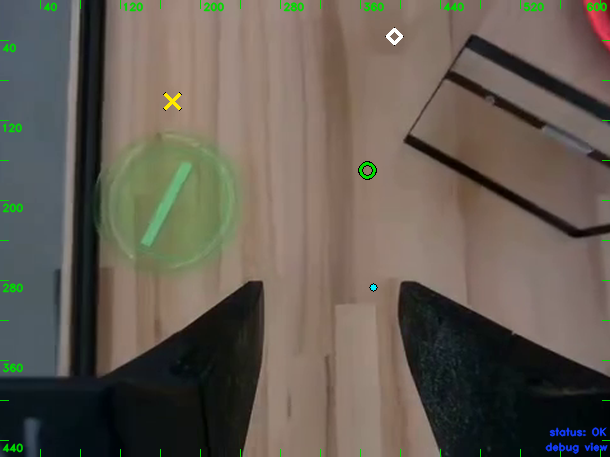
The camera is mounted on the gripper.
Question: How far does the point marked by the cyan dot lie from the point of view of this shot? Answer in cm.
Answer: About 42.0 centimetres

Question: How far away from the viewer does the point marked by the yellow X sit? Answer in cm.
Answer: About 45.0 centimetres

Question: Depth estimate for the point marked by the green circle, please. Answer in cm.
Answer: About 43.4 centimetres

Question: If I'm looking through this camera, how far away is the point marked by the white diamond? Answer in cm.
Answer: About 45.0 centimetres

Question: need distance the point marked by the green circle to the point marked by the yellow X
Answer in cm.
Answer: About 22.6 centimetres

